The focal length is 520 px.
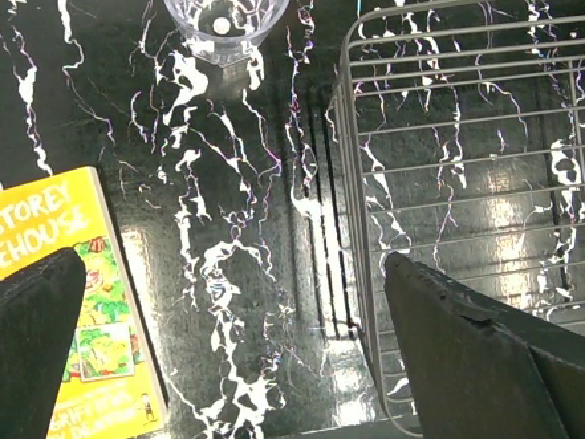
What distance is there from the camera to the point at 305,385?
41.8 cm

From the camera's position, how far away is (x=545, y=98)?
44.4cm

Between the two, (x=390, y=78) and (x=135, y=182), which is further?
(x=390, y=78)

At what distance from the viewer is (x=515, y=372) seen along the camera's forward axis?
8.5 centimetres

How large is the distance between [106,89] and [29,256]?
13.9cm

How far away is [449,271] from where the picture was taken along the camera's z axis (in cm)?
43.4

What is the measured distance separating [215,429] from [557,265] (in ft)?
1.009

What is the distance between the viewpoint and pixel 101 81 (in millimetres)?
385

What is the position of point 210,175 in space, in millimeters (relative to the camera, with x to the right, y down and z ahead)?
(-65, -35, 401)

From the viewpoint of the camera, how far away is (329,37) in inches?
16.28

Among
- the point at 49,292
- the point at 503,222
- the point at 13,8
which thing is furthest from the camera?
the point at 503,222

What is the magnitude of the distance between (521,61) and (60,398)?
0.448m

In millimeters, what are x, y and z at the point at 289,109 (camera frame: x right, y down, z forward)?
(-3, -88, 410)

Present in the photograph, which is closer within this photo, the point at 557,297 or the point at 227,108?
the point at 227,108

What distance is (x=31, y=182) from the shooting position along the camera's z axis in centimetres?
37.9

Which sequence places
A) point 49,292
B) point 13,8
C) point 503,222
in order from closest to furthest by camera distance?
point 49,292
point 13,8
point 503,222

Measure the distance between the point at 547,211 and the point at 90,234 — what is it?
0.365 meters

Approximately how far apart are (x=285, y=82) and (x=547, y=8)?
23.1cm

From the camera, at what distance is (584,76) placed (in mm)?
449

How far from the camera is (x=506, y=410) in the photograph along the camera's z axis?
0.088 metres

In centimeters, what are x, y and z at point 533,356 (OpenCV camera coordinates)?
(3.6, 2.0, 8.1)

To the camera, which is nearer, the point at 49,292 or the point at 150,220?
the point at 49,292

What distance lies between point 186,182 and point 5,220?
134mm
